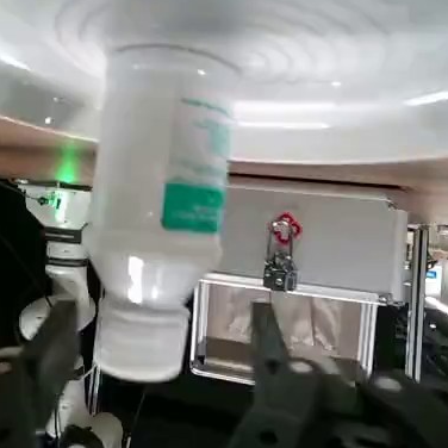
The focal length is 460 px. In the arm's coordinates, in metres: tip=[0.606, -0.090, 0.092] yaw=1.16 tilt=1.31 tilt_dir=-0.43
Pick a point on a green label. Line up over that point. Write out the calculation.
Green label: pixel (192, 206)
Spot straight below the gripper: (165, 320)
Error right in the image ≈ 0.006 m
Error up in the image ≈ 0.018 m
Image right, in the arm's axes = (cos(yaw), sin(yaw)) = (cos(1.16), sin(1.16)) = (0.399, 0.917)
Image up, in the arm's axes = (-sin(yaw), cos(yaw)) = (-0.917, 0.399)
Move = error right × image right + error up × image up = 0.006 × (0.399, 0.917) + 0.018 × (-0.917, 0.399) = (-0.014, 0.013) m
Target = tip + move = (0.606, -0.090) + (-0.014, 0.013) = (0.592, -0.077) m
Distance to move = √((-0.014)² + 0.013²) = 0.019 m
Lined up already (within 0.02 m)? 0.019 < 0.02, so yes
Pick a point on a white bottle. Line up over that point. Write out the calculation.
White bottle: pixel (153, 232)
Spot straight below the gripper: (165, 320)
Error right in the image ≈ -0.004 m
Error up in the image ≈ 0.022 m
Image right, in the arm's axes = (cos(yaw), sin(yaw)) = (cos(1.16), sin(1.16)) = (0.399, 0.917)
Image up, in the arm's axes = (-sin(yaw), cos(yaw)) = (-0.917, 0.399)
Move = error right × image right + error up × image up = -0.004 × (0.399, 0.917) + 0.022 × (-0.917, 0.399) = (-0.022, 0.005) m
Target = tip + move = (0.606, -0.090) + (-0.022, 0.005) = (0.584, -0.085) m
Distance to move = √((-0.022)² + 0.005²) = 0.023 m
Lined up already (within 0.02 m)? 0.023 ≥ 0.02, so no
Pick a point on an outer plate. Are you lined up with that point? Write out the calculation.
Outer plate: pixel (374, 56)
Spot straight below the gripper: (165, 320)
Error right in the image ≈ 0.057 m
Error up in the image ≈ 0.032 m
Image right, in the arm's axes = (cos(yaw), sin(yaw)) = (cos(1.16), sin(1.16)) = (0.399, 0.917)
Image up, in the arm's axes = (-sin(yaw), cos(yaw)) = (-0.917, 0.399)
Move = error right × image right + error up × image up = 0.057 × (0.399, 0.917) + 0.032 × (-0.917, 0.399) = (-0.007, 0.065) m
Target = tip + move = (0.606, -0.090) + (-0.007, 0.065) = (0.599, -0.025) m
Distance to move = √((-0.007)² + 0.065²) = 0.065 m
Lined up (within 0.02 m)? 0.065 ≥ 0.02, so no
